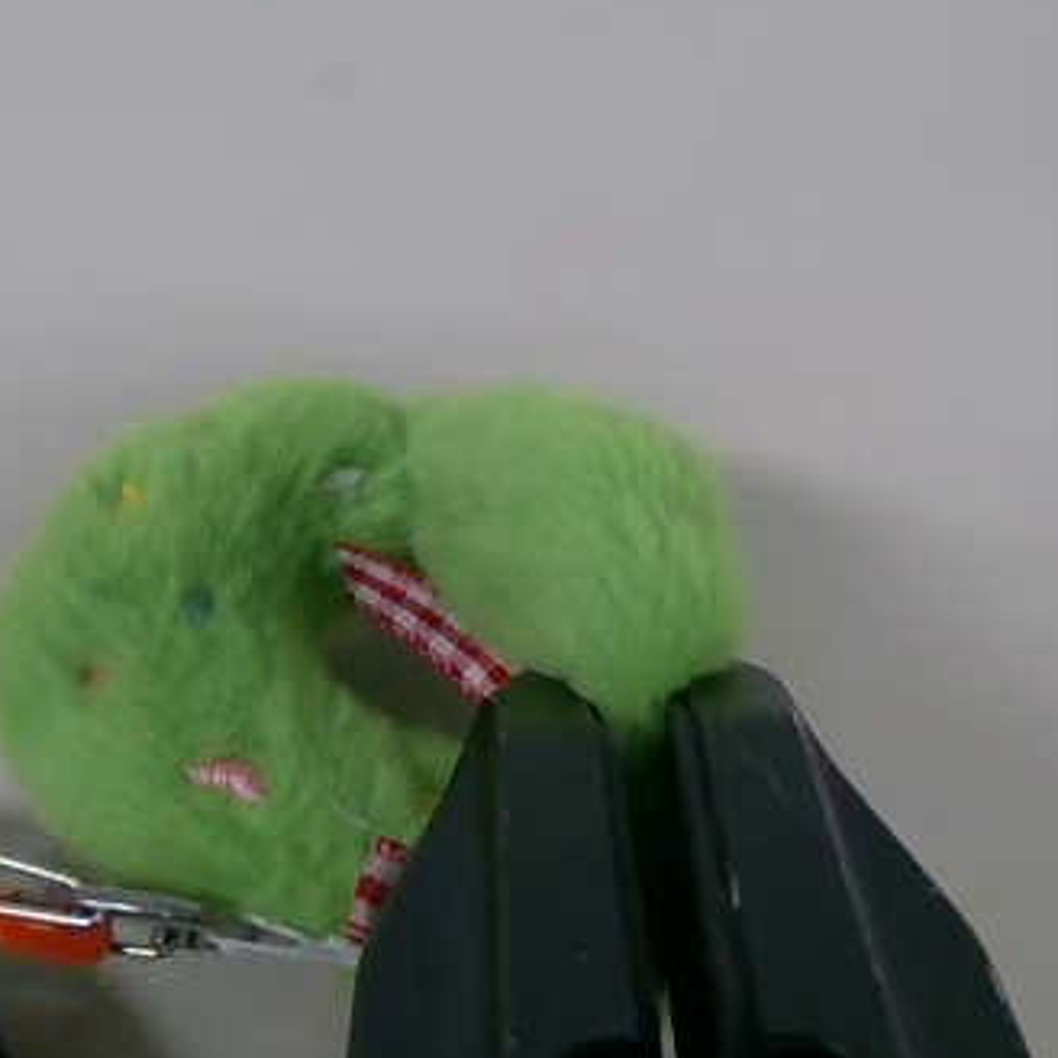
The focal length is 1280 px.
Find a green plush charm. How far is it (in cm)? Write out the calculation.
Position in the image: (288, 643)
Edge pixels: (39, 811), (636, 417)
Size in the image = √((636 - 39)² + (811 - 417)²) = 715 px
Physical size ≈ 5.7 cm
Depth = focal length · physical size / size in the image = 1280 · 5.7 / 715 = 10.2 cm
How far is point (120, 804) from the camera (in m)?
0.098
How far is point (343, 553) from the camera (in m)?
0.103
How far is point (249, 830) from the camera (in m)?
0.099
